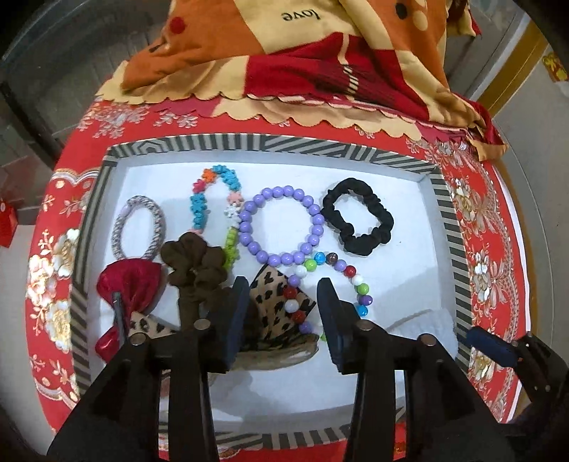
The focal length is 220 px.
- Could you work out the distance between the surface at (x=316, y=158) and the surface at (x=217, y=106)? A rough figure will do.
- 13cm
- What's farther from the viewpoint: the surface at (x=329, y=180) or the surface at (x=317, y=140)?
- the surface at (x=329, y=180)
- Depth comparison between the surface at (x=358, y=160) and the surface at (x=217, y=106): which is farther?
- the surface at (x=217, y=106)
- Which of the surface at (x=133, y=368) and the surface at (x=316, y=158) is at the front, depth-wise?
- the surface at (x=133, y=368)
- Work out how far the surface at (x=353, y=50) is from the camera's viewpoint. A rough figure will do.
- 24cm
